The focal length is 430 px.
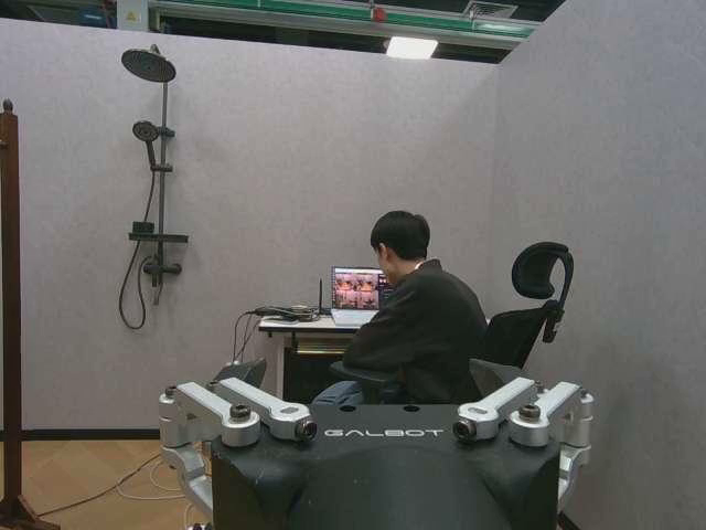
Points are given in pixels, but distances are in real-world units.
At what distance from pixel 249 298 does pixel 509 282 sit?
139.7cm

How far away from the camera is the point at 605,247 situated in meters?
1.56

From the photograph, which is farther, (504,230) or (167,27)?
(167,27)

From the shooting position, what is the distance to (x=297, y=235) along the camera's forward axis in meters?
2.41

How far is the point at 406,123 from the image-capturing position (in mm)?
2448

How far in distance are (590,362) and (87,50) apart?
110.39 inches

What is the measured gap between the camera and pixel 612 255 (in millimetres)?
1522

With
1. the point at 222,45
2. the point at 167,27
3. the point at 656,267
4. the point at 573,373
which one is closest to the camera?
the point at 656,267

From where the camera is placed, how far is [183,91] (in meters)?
2.31

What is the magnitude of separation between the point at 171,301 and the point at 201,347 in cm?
29.7

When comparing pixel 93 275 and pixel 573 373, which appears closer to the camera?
pixel 573 373

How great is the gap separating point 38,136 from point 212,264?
111.4cm

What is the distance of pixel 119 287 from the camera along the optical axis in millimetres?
2320

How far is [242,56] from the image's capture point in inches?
91.90

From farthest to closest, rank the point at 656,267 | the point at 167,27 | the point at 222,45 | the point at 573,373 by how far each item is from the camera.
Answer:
the point at 167,27 > the point at 222,45 > the point at 573,373 > the point at 656,267

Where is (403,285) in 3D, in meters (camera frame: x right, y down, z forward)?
(0.168, 0.057, 1.348)

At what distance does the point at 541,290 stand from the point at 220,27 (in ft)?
16.02

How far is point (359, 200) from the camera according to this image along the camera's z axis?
8.004 feet

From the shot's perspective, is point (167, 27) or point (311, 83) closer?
point (311, 83)

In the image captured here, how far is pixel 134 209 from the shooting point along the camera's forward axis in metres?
2.31

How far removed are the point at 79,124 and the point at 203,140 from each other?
642 millimetres

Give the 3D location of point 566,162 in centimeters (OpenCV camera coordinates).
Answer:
(91.3, -43.8, 180.5)

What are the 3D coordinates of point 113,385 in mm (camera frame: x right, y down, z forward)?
(-1290, 649, 2341)
